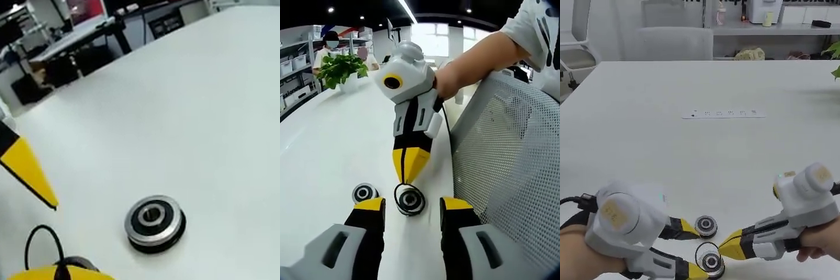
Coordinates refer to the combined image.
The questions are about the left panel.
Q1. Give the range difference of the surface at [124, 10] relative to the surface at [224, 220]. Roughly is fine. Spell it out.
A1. Two hundred seven centimetres.

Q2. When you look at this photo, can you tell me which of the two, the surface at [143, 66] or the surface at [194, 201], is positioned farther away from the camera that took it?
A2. The surface at [143, 66].

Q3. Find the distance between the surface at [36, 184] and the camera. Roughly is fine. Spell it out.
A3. Thirteen centimetres.

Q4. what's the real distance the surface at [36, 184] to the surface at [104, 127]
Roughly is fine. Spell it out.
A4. Twenty-one centimetres.

